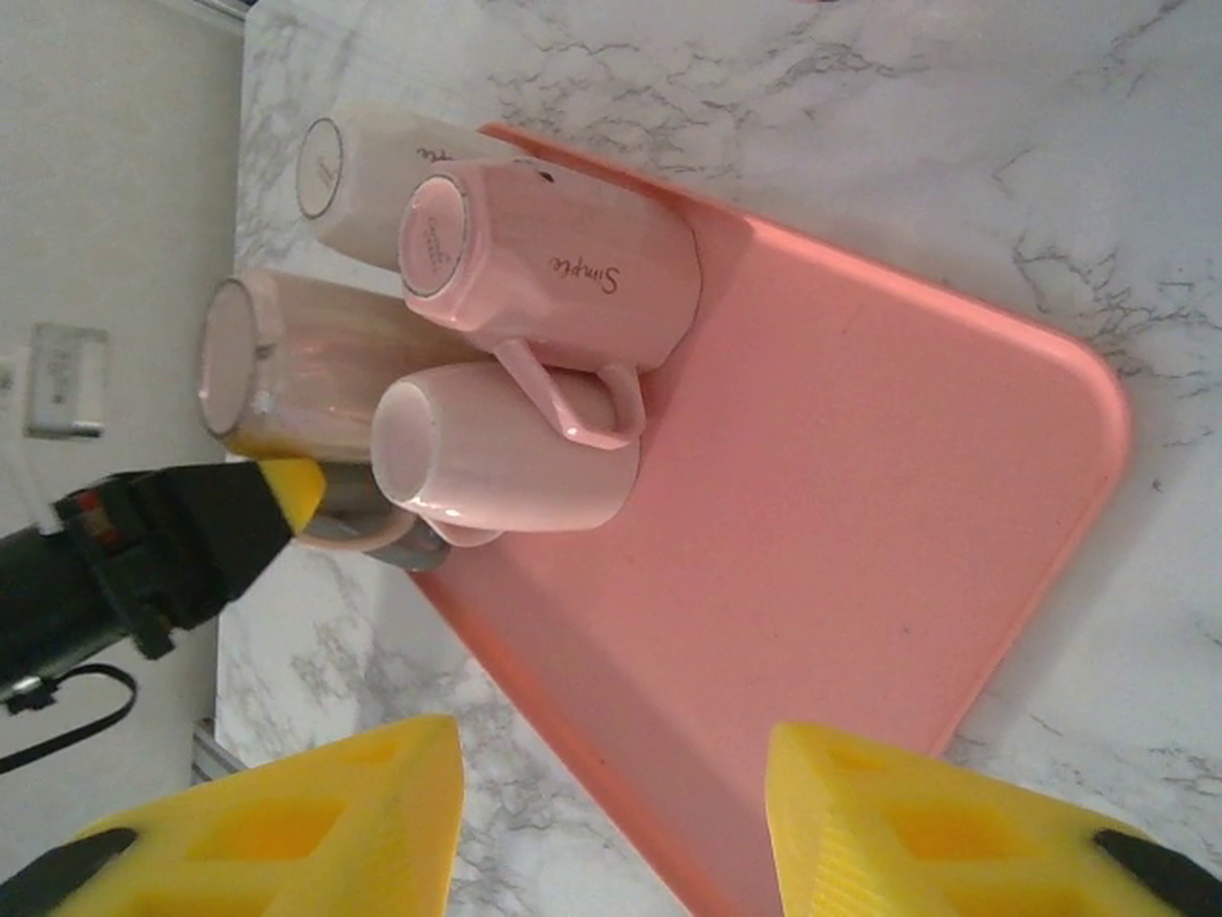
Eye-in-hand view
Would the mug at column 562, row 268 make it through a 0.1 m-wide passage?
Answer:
yep
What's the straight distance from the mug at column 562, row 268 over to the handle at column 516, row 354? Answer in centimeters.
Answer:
The distance is about 3.8 cm.
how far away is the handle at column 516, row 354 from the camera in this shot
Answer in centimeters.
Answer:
29.6 cm from the camera.
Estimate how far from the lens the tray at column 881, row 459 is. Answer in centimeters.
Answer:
I'd say 27.5 cm.
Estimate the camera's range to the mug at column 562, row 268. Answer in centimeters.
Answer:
It's roughly 28.2 cm from the lens.
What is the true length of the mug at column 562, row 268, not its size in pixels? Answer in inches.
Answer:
Roughly 4.9 in at its longest.
